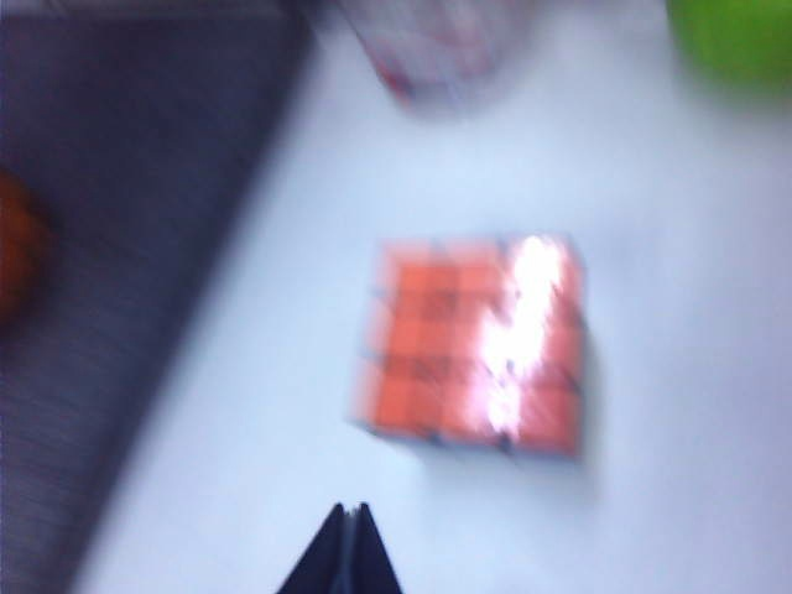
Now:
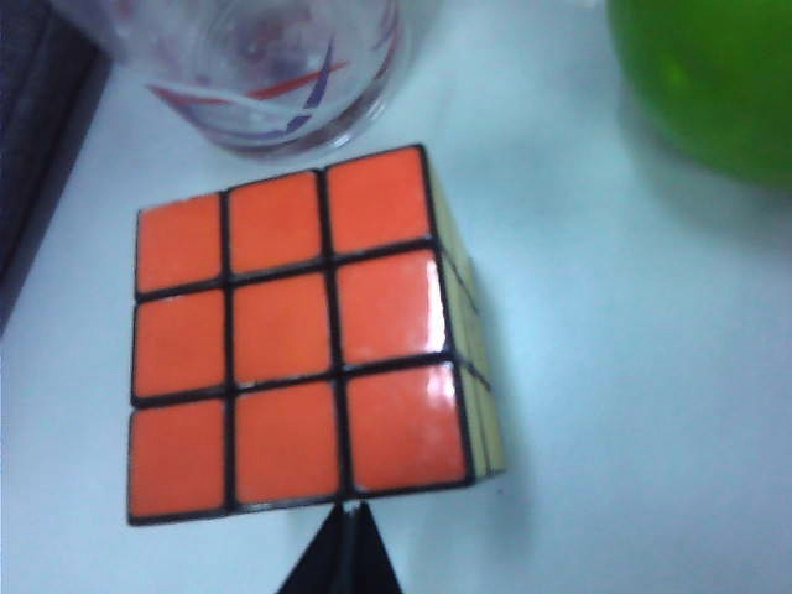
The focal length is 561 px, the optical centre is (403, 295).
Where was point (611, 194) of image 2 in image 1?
[658, 86]
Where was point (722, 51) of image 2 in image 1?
out of view
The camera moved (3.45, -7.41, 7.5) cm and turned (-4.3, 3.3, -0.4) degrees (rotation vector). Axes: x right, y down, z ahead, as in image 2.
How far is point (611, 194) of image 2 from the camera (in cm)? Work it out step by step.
In image 1: (658, 86)
Lens distortion: small
With the camera's turn undone = (658, 86) rotated by (4.3, -3.3, 0.4) degrees = (629, 44)
Disparity in y = 44 - 194 = -150 px
Pixels from centre = 44 - 295 = -251 px
Depth = (focal length * move down - pixels from centre * move ahead) / disparity = (561 * (-7.41) - (-251) * 7.5) / (-150) = (-4157.01 - (-1882.5)) / (-150) = -2274.51 / (-150) = 15.2 cm
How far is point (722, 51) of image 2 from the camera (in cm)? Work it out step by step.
In image 1: out of view, so can't triangulate
Depth ≈ 10.1 cm
